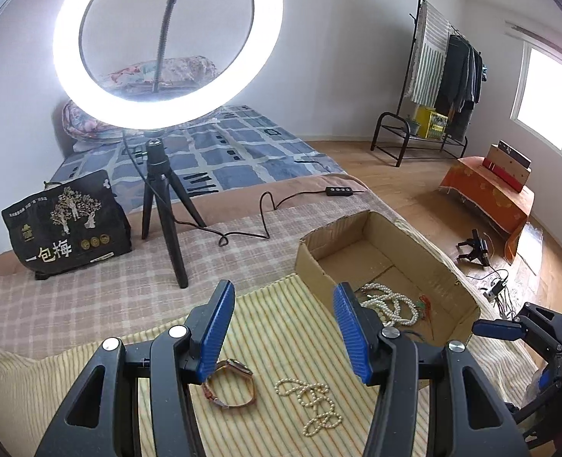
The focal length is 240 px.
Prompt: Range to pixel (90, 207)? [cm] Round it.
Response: 27 centimeters

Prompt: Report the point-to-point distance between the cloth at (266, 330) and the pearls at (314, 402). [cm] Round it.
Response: 11 centimeters

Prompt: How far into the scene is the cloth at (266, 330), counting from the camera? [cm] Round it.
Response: 27 centimeters

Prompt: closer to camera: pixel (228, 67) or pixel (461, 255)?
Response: Pixel (228, 67)

